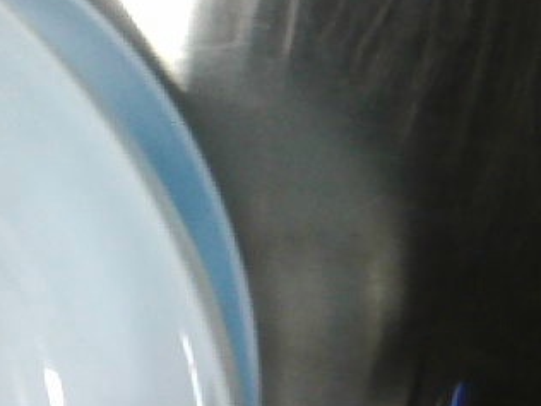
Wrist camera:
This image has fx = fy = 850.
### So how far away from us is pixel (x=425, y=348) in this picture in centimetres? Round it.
16 cm

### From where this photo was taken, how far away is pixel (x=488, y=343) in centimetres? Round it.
16 cm

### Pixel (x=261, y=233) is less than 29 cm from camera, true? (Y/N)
Y

